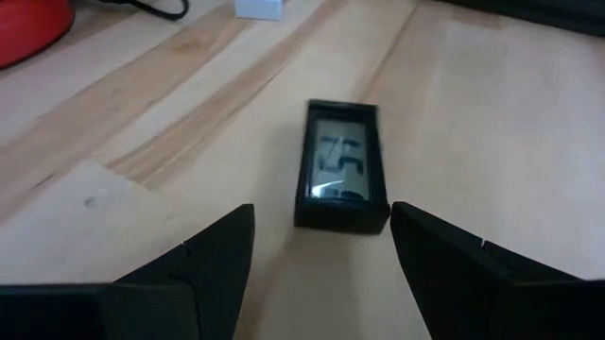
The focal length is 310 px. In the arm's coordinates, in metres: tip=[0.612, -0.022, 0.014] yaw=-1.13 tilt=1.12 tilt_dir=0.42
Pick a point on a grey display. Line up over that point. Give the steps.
Grey display: pixel (342, 179)
Spot straight below the gripper: (329, 231)
Error right in the picture ~ 0.005 m
Error up in the picture ~ 0.018 m
Picture right, in the arm's axes = (cos(yaw), sin(yaw)) = (cos(-1.13), sin(-1.13)) = (0.427, -0.904)
Picture up, in the arm's axes = (-sin(yaw), cos(yaw)) = (0.904, 0.427)
Move = error right * picture right + error up * picture up = 0.005 * (0.427, -0.904) + 0.018 * (0.904, 0.427) = (0.018, 0.003) m
New position = tip + move = (0.612, -0.022) + (0.018, 0.003) = (0.630, -0.019) m
Distance to move = sqrt(0.018**2 + 0.003**2) = 0.018 m
Lined up already (within 0.02 m)? 0.018 < 0.02, so yes
